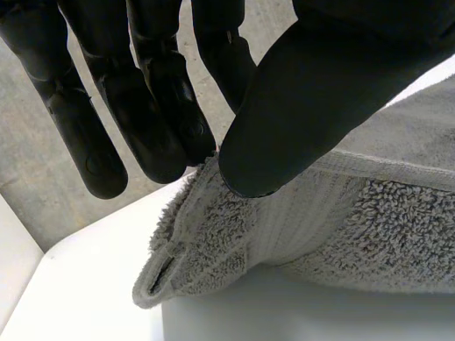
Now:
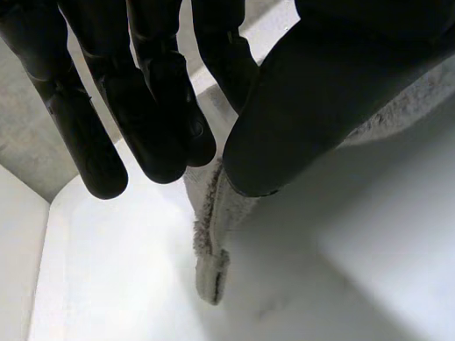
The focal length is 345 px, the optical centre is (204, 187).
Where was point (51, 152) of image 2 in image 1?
[62, 198]
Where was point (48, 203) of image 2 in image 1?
[42, 252]
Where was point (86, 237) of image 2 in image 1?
[65, 314]
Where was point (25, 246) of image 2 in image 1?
out of view
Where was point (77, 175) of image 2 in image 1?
[82, 229]
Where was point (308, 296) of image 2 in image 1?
out of view
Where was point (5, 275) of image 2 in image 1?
out of view
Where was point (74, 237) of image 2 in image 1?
[51, 309]
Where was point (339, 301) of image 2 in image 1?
out of view
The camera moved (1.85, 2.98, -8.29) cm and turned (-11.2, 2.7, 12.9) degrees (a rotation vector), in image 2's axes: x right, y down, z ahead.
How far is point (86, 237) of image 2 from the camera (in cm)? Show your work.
In image 1: (65, 314)
Lens distortion: small
Corrected for the turn = (65, 314) rotated by (11.2, -2.7, -12.9) degrees = (78, 272)
Disparity in y = 272 - 237 = 35 px
Pixels from centre = 272 - 187 = 85 px
Depth = (focal length * move down - pixels from centre * move ahead) / disparity = (345 * 2.98 - 85 * (-8.29)) / 35 = (1028.1 - (-704.65)) / 35 = 1732.75 / 35 = 49.5 cm
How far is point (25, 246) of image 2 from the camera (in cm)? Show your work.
In image 1: out of view, so can't triangulate
Estimated depth ≈ 53.9 cm
